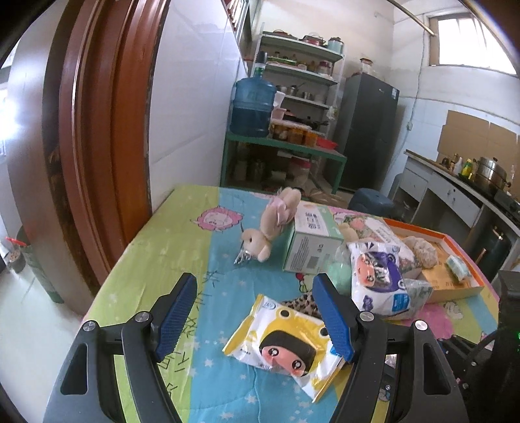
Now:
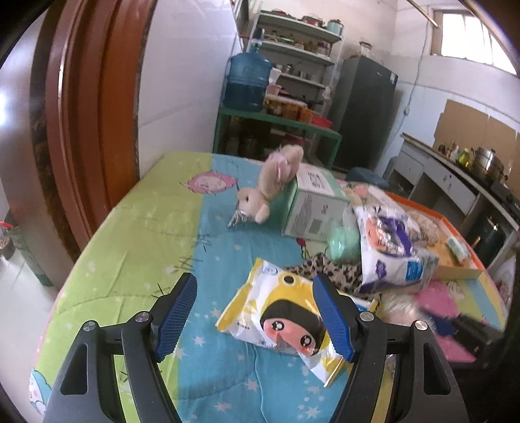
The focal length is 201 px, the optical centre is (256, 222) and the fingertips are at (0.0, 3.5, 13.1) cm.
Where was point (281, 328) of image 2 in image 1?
[276, 354]
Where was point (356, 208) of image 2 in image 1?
[350, 245]
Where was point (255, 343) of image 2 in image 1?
[255, 365]
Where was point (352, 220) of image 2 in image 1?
[345, 257]
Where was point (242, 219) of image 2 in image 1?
[247, 258]
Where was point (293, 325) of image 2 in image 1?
[286, 352]
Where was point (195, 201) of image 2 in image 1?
[204, 239]
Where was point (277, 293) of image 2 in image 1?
[274, 325]
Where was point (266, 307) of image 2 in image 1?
[264, 337]
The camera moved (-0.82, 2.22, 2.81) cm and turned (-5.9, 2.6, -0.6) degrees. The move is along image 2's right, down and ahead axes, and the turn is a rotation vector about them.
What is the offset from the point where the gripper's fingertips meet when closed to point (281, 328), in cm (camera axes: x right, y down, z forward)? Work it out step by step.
In image 1: (276, 354)
Lens distortion: large, but it has little effect on this depth
Corrected for the turn = (276, 354) rotated by (5.9, -2.6, 0.6) degrees = (265, 326)
Shift in x = 265 - 281 = -16 px
Pixels from centre = 265 - 256 = 9 px
Depth = (focal length × move right - pixels from centre × move ahead) / shift = (201 × (-0.82) - 9 × 2.81) / (-16) = (-164.82 - 25.29) / (-16) = -190.11 / (-16) = 11.9 cm
Right of the camera ≈ 1.7 cm
Down from the camera ≈ 7.0 cm
Offset = (right, down, depth) - fingertips = (1.7, 7.0, 11.9) - (0.0, 3.5, 13.1) = (1.7, 3.5, -1.2) cm
Between the fingers? no
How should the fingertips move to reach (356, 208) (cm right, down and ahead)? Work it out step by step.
In image 1: (350, 245)
Lens distortion: small
Corrected for the turn = (350, 245) rotated by (5.9, -2.6, 0.6) degrees = (338, 225)
Shift in x = 338 - 356 = -18 px
Pixels from centre = 338 - 256 = 82 px
Depth = (focal length × move right - pixels from centre × move ahead) / shift = (201 × (-0.82) - 82 × 2.81) / (-18) = (-164.82 - 230.42) / (-18) = -395.24 / (-18) = 22.0 cm
Right of the camera ≈ 12.1 cm
Down from the camera ≈ -1.6 cm
Offset = (right, down, depth) - fingertips = (12.1, -1.6, 22.0) - (0.0, 3.5, 13.1) = (12.1, -5.1, 8.9) cm
Between the fingers? no
